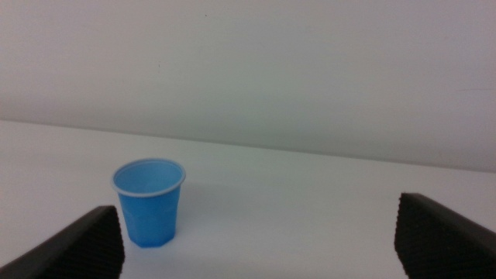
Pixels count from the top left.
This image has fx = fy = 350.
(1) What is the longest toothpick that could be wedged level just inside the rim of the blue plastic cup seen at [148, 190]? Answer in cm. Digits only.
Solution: 6.4
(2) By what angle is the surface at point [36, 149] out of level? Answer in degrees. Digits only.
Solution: 0
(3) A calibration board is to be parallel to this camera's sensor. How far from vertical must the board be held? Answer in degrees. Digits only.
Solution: 25
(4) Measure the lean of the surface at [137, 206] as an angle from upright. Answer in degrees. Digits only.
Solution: 8
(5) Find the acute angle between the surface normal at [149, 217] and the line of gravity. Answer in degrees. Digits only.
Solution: 81
